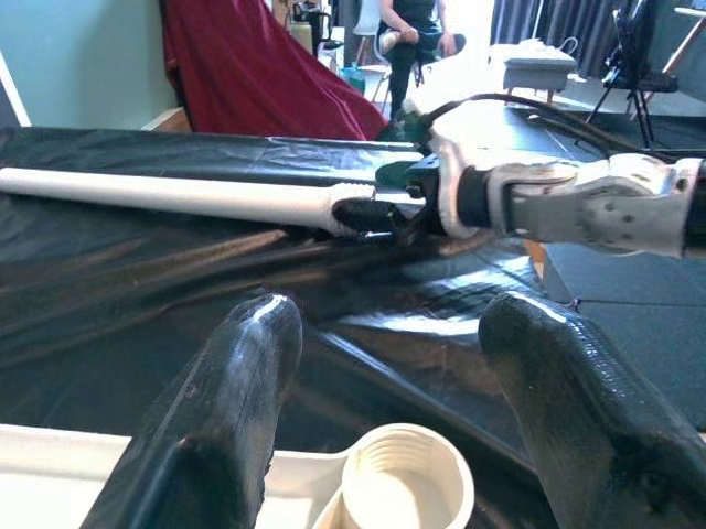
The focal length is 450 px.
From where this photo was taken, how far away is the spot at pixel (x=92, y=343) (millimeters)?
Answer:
It's roughly 277 mm from the lens.
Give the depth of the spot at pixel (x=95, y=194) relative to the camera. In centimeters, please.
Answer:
Close to 41.2 cm.
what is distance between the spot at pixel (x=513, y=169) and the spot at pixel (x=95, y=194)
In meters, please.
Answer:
Best guess: 0.367 m.
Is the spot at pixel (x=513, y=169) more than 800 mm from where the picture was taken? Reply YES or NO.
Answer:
NO
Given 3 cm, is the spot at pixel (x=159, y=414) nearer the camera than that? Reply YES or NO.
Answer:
NO
